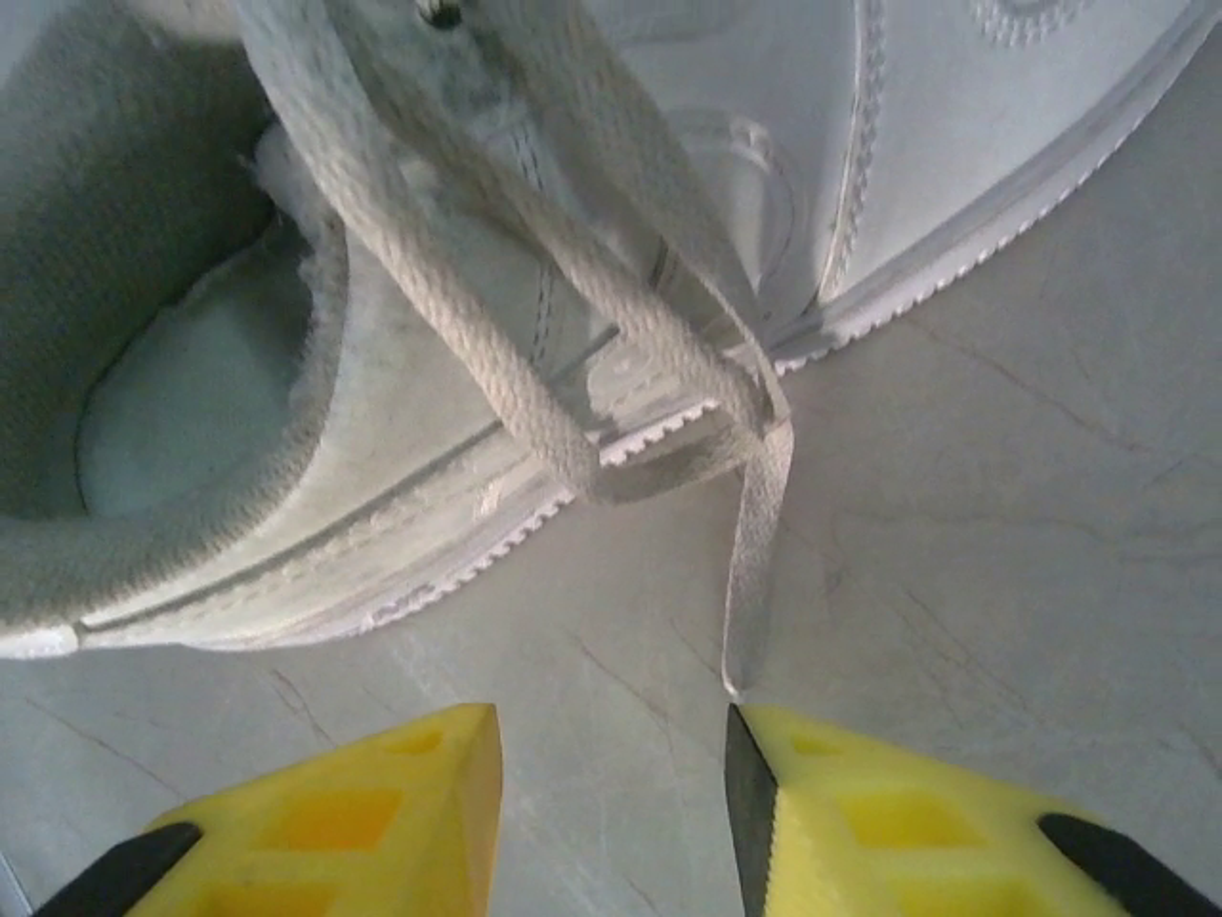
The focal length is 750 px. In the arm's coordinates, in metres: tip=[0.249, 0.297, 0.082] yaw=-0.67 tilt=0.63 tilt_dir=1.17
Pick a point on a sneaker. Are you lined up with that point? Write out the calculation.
Sneaker: pixel (401, 281)
Spot straight below the gripper: (674, 670)
Gap right in the picture ≈ -0.018 m
Gap up in the picture ≈ 0.051 m
Picture right, in the arm's axes = (cos(yaw), sin(yaw)) = (cos(-0.67), sin(-0.67)) = (0.784, -0.621)
Picture up, in the arm's axes = (-sin(yaw), cos(yaw)) = (0.621, 0.784)
Move = gap right × picture right + gap up × picture up = -0.018 × (0.784, -0.621) + 0.051 × (0.621, 0.784) = (0.018, 0.051) m
New position = tip + move = (0.249, 0.297) + (0.018, 0.051) = (0.267, 0.348) m
Distance to move = √(0.018² + 0.051²) = 0.054 m
Lined up (within 0.02 m)? 0.054 ≥ 0.02, so no
